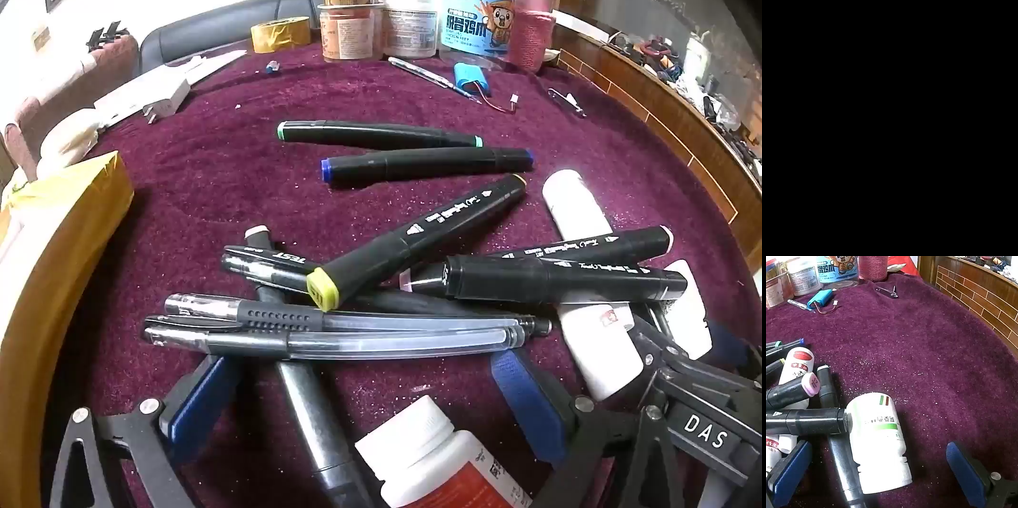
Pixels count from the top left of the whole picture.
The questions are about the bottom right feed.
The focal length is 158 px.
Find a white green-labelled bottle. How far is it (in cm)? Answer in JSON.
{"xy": [880, 441], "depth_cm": 8.3}
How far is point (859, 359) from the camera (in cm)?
16.4
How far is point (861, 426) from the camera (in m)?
0.089
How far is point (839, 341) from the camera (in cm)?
18.2
